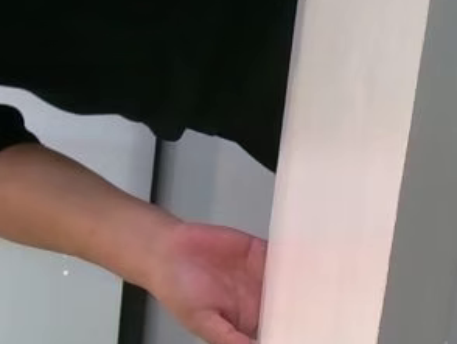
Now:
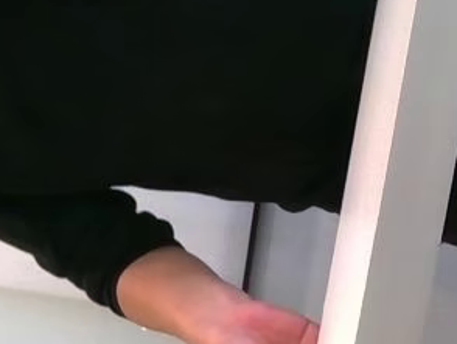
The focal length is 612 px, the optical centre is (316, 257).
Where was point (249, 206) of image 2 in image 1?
[151, 129]
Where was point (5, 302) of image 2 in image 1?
out of view
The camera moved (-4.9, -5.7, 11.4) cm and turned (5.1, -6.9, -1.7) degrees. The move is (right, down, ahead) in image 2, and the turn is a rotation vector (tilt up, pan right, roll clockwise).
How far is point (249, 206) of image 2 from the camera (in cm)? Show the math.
In image 1: (151, 129)
Lens distortion: small
With the camera's turn undone = (151, 129) rotated by (-5.1, 6.9, 1.7) degrees = (233, 184)
Shift in y = 184 - 206 = -22 px
Pixels from centre = 184 - 257 = -73 px
Depth = (focal length * move down - pixels from centre * move ahead) / shift = (612 * (-5.7) - (-73) * 11.4) / (-22) = (-3488.4 - (-832.2)) / (-22) = -2656.2 / (-22) = 120.7 cm
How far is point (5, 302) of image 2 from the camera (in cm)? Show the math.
In image 1: out of view, so can't triangulate
Depth ≈ 125.3 cm
